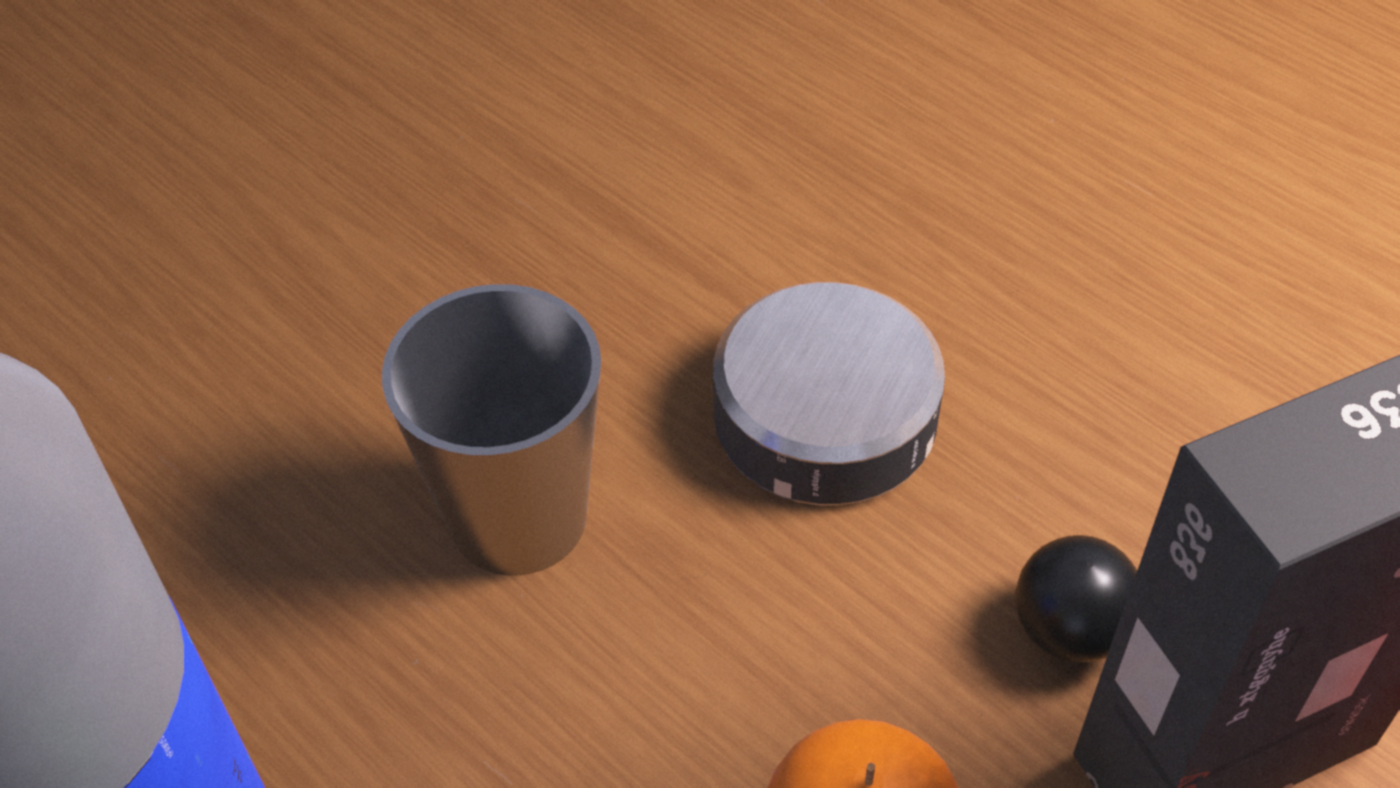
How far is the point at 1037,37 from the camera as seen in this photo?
0.786 meters

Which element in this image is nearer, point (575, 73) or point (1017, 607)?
point (1017, 607)

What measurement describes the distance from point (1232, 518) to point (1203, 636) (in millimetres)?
49

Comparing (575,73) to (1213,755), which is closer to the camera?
(1213,755)

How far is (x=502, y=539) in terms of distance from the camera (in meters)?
0.588

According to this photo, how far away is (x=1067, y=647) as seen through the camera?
1.852 ft

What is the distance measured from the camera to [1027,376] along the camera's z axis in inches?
26.17

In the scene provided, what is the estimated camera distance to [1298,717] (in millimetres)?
504

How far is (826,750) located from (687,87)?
35.8 cm

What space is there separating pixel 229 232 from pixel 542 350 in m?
0.197

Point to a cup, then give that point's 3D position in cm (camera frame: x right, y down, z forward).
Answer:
(494, 397), at (-7.4, 0.1, 61.3)

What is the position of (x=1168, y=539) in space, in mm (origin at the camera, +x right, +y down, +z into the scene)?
(124, 38, 453)

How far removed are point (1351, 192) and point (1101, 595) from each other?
0.874 ft

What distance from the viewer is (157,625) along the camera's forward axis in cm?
39.7

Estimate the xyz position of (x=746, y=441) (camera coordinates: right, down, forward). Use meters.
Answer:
(0.017, 0.017, 0.615)

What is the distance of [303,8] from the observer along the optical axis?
80.7cm

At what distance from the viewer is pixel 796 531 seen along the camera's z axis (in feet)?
2.042
